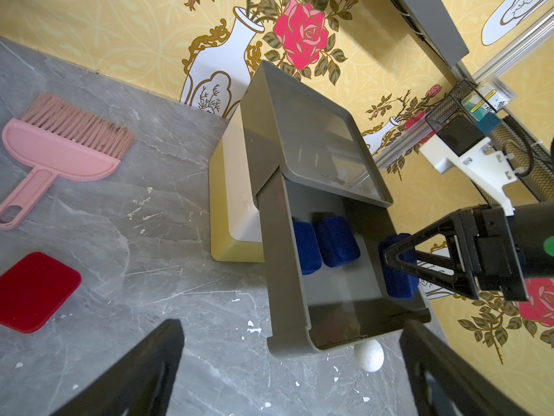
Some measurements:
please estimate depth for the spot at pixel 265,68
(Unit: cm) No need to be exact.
33cm
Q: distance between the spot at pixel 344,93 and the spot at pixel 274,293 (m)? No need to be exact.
0.58m
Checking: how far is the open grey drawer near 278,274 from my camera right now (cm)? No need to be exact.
22cm
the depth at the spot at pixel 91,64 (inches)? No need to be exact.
17in
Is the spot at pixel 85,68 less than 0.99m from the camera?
yep
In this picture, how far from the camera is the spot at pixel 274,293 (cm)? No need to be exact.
22cm
